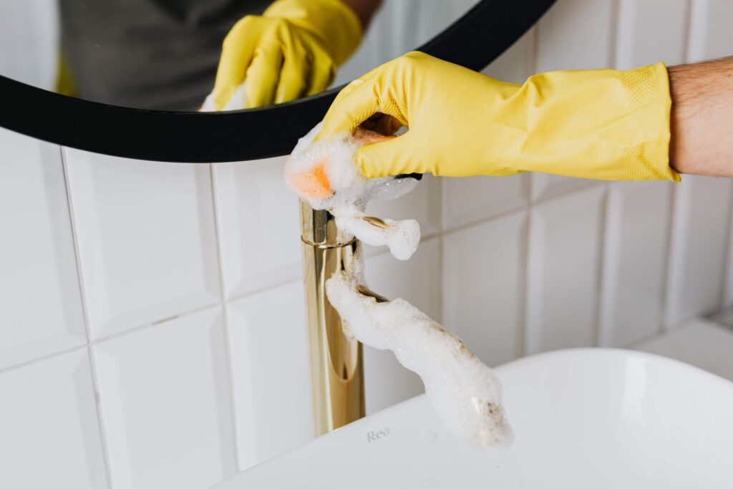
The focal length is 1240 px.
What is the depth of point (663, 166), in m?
0.912
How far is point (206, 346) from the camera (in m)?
1.054
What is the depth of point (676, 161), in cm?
92.3
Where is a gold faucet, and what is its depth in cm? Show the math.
Position in the image: (329, 326)
Edge pixels: (318, 211), (338, 427)
Size in pixels = √((338 - 318)² + (427 - 211)²) = 217 px
Actual size ≈ 17.0 cm
Depth = focal length × actual size / size in pixels = 1240 × 17.0 / 217 = 97.1 cm
